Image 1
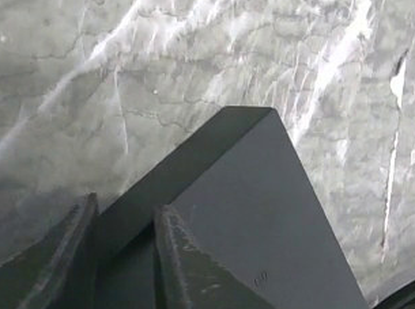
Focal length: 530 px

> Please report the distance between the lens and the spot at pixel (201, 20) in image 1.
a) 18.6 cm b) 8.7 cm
a)
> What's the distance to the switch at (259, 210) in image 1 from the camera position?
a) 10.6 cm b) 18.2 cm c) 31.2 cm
b)
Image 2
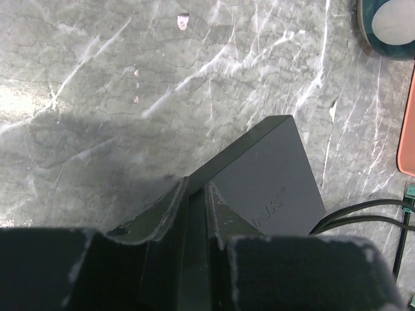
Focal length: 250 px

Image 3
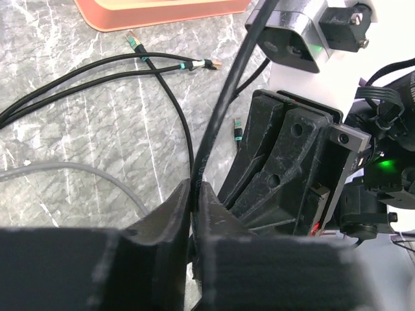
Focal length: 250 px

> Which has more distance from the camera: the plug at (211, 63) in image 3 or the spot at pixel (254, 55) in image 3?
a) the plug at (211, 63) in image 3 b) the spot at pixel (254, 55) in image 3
b)
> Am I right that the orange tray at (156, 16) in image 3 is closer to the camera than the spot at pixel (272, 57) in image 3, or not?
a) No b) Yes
a)
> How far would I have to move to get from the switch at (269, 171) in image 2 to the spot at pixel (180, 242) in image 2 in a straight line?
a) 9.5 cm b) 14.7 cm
a)
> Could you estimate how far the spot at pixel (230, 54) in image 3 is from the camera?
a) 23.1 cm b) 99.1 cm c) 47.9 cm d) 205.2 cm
c)
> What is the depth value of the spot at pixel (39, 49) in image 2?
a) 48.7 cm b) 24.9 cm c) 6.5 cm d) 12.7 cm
d)
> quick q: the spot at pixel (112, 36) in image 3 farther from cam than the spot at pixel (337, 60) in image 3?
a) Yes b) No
a)
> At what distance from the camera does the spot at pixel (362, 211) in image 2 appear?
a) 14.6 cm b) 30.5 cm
b)
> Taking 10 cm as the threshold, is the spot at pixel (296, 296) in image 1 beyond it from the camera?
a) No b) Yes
b)
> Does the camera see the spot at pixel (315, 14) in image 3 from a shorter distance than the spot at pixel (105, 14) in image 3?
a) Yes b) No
a)
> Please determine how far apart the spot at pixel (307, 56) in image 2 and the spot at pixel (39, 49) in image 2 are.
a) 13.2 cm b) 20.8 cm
b)
